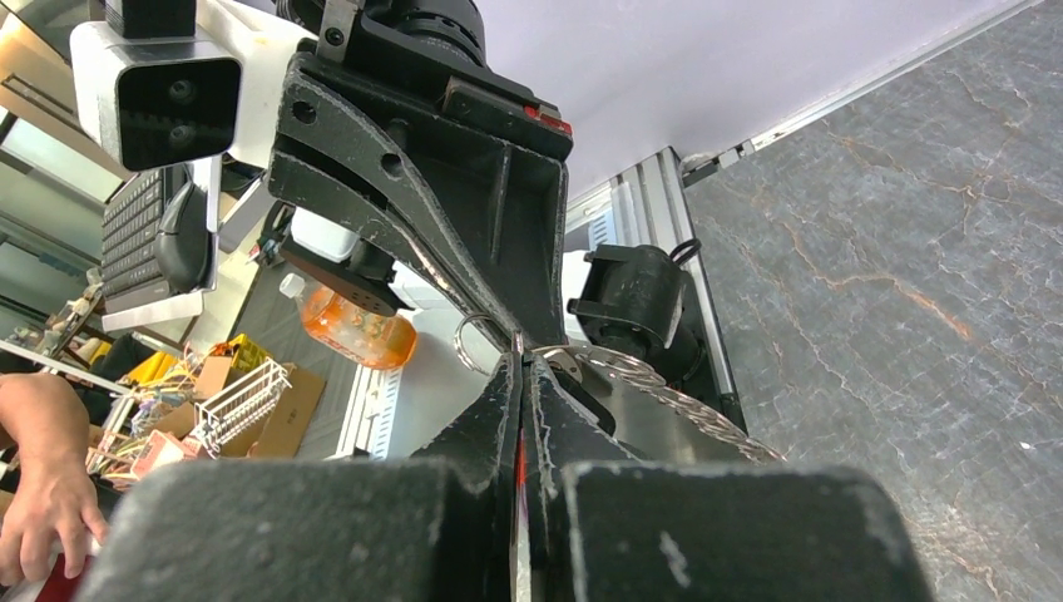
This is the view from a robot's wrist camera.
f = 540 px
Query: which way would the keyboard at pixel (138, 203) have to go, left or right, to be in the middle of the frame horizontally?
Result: right
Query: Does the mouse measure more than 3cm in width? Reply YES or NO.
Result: YES
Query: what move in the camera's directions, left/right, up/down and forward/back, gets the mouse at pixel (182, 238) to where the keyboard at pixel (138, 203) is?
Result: left by 12.5cm; up by 5.3cm; forward by 11.8cm
